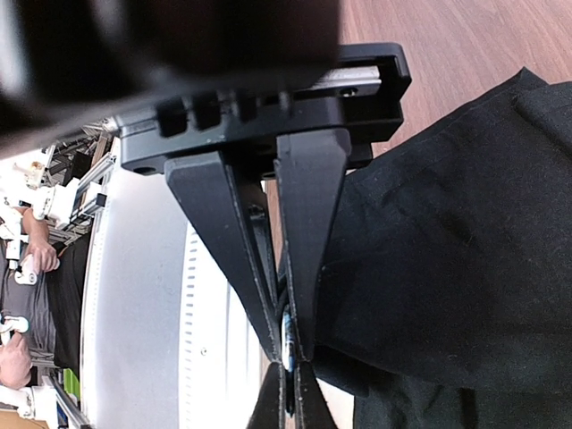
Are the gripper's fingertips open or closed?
Closed
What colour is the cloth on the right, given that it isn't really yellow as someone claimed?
Black
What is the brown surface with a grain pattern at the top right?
It is a wood-look tabletop.
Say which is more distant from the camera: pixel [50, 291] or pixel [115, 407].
pixel [50, 291]
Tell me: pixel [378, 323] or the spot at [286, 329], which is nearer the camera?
the spot at [286, 329]
